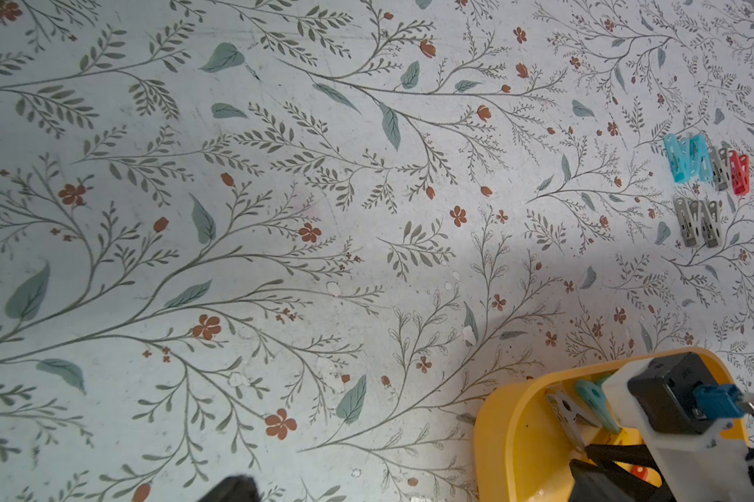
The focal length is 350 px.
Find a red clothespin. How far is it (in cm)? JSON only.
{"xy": [739, 159], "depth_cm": 47.9}
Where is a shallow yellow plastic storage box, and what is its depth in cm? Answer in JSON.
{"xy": [526, 454], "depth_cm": 29.6}
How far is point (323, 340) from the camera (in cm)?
25.3
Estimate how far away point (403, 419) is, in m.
0.27
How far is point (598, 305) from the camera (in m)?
0.35
